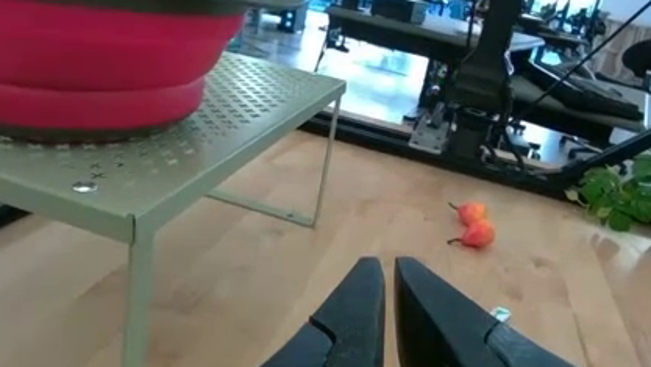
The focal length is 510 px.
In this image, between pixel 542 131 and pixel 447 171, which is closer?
pixel 447 171

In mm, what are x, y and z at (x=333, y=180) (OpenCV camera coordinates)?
(10, -4, 641)

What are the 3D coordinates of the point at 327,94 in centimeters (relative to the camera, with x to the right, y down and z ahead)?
(0.2, -7.2, 40.8)

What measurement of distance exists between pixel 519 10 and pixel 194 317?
0.563 meters

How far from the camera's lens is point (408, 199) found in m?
0.624

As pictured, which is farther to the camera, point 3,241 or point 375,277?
point 3,241

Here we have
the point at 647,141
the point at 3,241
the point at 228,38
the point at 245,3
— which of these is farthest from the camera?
the point at 647,141

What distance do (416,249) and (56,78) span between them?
38.5 cm

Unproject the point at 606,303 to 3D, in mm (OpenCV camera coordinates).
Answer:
(272, 116, 479)

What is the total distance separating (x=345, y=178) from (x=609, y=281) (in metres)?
0.322

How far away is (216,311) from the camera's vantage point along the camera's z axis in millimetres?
376

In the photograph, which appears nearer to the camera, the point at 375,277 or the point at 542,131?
the point at 375,277

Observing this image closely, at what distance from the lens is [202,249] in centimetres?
44.9

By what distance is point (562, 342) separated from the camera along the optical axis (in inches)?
16.24

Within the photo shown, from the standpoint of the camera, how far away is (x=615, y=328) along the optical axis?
1.453 feet

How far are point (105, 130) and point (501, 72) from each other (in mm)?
594

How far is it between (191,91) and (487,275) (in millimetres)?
352

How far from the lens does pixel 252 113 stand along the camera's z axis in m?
0.327

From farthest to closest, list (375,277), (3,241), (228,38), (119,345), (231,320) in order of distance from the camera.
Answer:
1. (3,241)
2. (231,320)
3. (119,345)
4. (228,38)
5. (375,277)

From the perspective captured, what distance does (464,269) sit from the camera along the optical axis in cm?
49.5

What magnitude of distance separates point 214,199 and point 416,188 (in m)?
0.265

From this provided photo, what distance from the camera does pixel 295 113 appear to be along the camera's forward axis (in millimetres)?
345

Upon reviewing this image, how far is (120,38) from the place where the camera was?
7.86 inches
